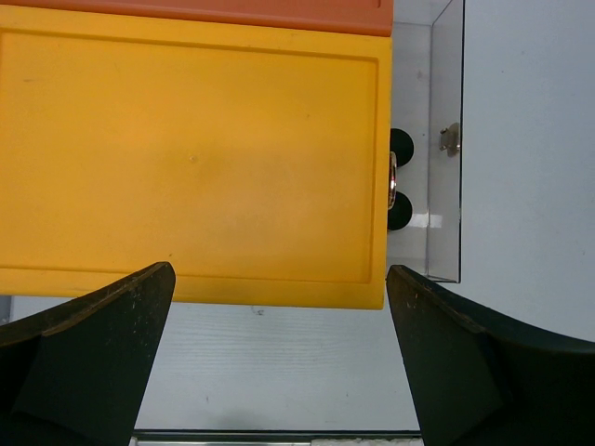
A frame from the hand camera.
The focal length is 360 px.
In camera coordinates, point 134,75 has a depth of 8.2 inches.
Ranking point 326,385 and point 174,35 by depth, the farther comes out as point 326,385.
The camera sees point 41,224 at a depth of 7.8 inches.
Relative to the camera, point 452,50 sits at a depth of 18.2 inches.
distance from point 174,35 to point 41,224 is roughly 5.1 inches
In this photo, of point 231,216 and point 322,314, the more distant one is point 322,314.
